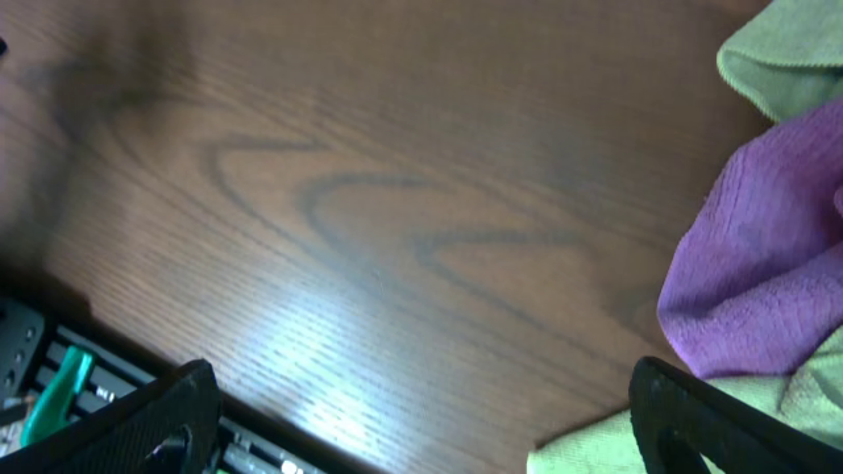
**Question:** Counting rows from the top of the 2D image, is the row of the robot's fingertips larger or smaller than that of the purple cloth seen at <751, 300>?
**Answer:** The row number is larger for the robot's fingertips.

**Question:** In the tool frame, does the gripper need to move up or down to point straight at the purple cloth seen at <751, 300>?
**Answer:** You'd move down.

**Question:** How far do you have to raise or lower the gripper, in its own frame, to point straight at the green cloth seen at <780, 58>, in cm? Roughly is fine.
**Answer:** Approximately 6 cm up.

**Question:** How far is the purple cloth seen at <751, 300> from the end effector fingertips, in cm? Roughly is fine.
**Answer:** Roughly 23 cm.

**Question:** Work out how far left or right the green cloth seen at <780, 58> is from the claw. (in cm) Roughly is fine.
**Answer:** It comes to 21 cm right.

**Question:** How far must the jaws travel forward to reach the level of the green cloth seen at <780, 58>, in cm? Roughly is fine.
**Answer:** Close to 20 cm.

